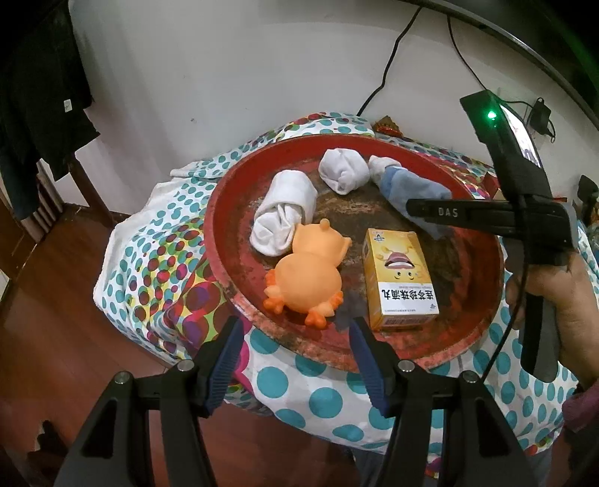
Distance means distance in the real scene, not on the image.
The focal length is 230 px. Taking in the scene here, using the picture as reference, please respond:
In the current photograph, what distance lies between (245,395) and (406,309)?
26.3 cm

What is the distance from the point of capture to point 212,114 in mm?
496

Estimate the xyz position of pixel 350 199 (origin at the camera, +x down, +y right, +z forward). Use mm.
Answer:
(-73, 67, 272)

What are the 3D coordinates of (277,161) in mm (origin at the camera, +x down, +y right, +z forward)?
(-135, -26, 300)

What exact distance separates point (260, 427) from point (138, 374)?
0.56 metres

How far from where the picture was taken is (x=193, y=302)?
0.19 m

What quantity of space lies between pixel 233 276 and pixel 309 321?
8.1cm

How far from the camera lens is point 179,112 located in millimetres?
503

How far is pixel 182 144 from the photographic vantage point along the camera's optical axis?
59.5cm

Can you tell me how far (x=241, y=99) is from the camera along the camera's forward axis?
447 millimetres

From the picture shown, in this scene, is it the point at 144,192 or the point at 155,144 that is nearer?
the point at 155,144

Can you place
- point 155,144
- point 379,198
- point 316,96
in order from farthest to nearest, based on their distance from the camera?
point 155,144 > point 316,96 > point 379,198

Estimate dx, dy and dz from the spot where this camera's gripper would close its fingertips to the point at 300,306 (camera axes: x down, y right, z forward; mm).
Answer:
(-1, 3, 25)

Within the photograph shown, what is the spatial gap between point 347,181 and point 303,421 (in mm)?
244

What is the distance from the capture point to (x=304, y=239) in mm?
179

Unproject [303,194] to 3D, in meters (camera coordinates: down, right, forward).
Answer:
(-0.057, 0.007, 0.198)

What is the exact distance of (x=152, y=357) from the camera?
75.6 centimetres

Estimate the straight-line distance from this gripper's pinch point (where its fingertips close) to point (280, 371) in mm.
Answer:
57

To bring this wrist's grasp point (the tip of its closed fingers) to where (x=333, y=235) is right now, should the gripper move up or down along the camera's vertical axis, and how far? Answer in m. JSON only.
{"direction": "up", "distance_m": 0.053}

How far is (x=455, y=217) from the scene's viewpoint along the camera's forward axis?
0.416 ft

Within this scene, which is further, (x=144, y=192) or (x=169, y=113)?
(x=144, y=192)

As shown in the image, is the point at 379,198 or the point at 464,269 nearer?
the point at 464,269

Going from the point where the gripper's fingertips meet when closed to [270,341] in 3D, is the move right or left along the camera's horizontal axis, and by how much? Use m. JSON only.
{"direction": "left", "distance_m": 0.020}

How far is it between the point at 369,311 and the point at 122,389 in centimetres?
17.7

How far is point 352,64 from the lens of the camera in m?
0.32

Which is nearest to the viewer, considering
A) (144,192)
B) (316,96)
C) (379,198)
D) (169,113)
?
(379,198)
